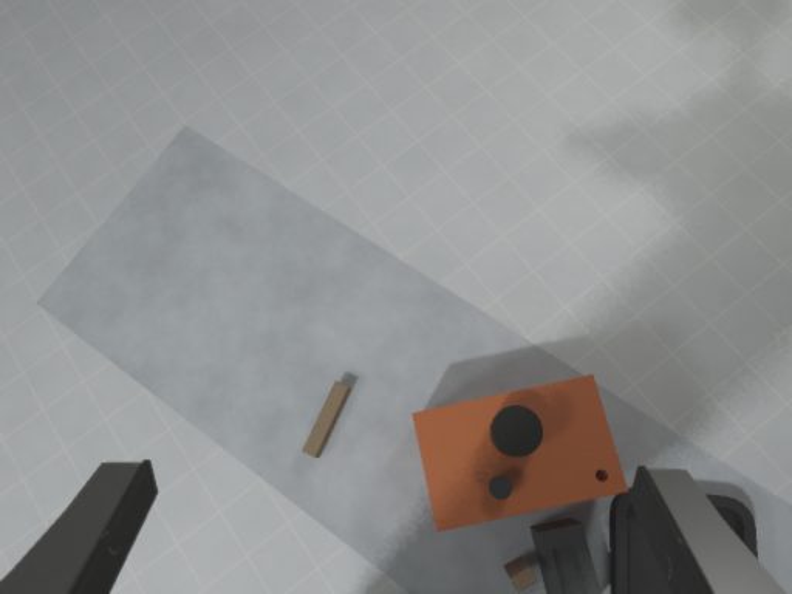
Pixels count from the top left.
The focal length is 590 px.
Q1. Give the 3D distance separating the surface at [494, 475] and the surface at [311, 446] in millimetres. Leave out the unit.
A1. 148

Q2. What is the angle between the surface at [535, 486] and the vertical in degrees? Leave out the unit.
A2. 90

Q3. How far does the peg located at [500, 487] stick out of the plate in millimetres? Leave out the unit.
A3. 9

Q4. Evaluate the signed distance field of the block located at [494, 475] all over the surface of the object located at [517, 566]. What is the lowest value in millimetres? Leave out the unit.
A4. 35

